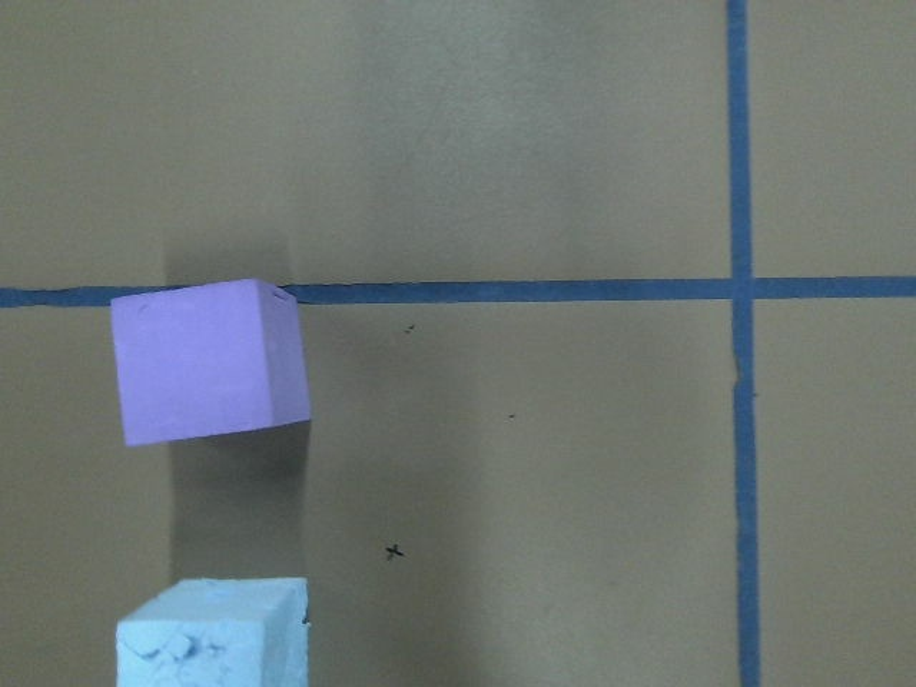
(1) Teleop here, how wide is the purple block so I can set the jaws (mm)? Roughly is fine. Number only.
Solution: 78
(2) How far does the purple block lie from the point of view of this shot (mm)? Roughly is fine. Number only.
Solution: 260
